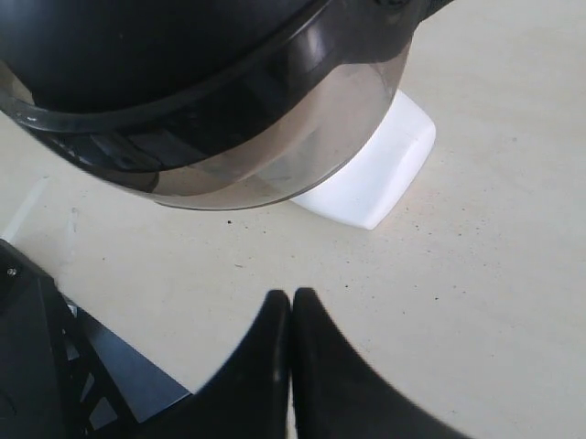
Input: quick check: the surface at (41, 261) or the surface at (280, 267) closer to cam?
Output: The surface at (280, 267).
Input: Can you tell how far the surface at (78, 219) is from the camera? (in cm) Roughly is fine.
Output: Roughly 57 cm.
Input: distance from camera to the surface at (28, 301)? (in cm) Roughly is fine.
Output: Roughly 52 cm.
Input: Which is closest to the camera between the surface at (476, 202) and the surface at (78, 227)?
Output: The surface at (476, 202).
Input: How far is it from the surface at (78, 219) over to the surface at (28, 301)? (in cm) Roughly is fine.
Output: Roughly 11 cm.
